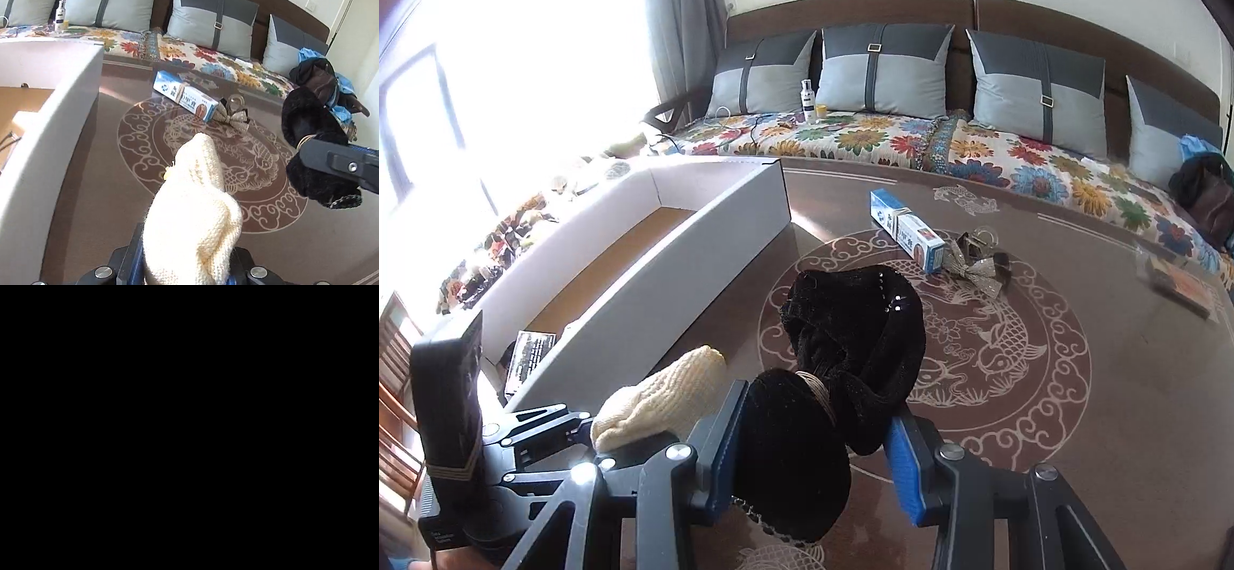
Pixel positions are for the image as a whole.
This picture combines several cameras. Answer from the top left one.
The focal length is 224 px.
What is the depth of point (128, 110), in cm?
37.8
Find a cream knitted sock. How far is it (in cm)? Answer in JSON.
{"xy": [194, 222], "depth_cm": 9.8}
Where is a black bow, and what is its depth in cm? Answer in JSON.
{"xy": [311, 115], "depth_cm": 14.9}
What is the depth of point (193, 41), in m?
1.142
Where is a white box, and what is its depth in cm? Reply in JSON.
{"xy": [53, 135], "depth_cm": 17.4}
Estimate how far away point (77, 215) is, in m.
0.220
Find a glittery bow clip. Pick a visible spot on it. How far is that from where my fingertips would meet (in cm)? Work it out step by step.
Where the fingertips would meet: pixel (177, 231), depth ~ 13.1 cm
Glittery bow clip: pixel (234, 113), depth ~ 43.4 cm
Ahead = object depth - fingertip depth = 43.4 - 13.1 = 30.3 cm
Right of the fingertips ~ 11.6 cm
Down from the fingertips ~ -15.6 cm
Total distance = sqrt(ahead**2 + right**2 + down**2) = sqrt(30.3**2 + 11.6**2 + (-15.6)**2) = 36.0 cm
